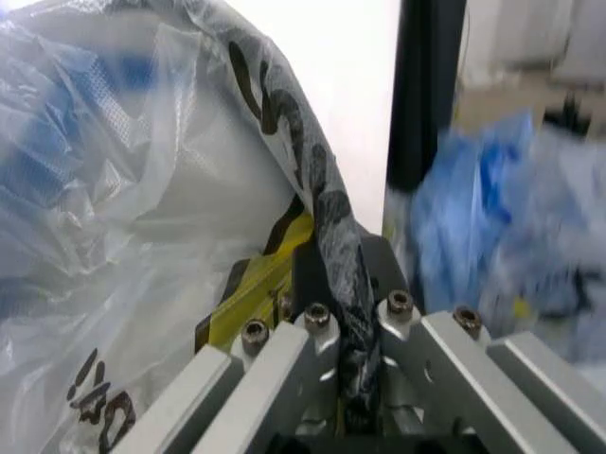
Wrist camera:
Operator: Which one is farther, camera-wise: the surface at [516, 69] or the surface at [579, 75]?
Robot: The surface at [516, 69]
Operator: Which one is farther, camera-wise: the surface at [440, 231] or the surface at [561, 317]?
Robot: The surface at [440, 231]
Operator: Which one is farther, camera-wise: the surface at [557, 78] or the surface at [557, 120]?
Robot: The surface at [557, 78]
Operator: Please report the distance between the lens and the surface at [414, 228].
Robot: About 70 centimetres
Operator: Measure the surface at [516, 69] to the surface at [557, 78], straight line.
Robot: About 33 centimetres
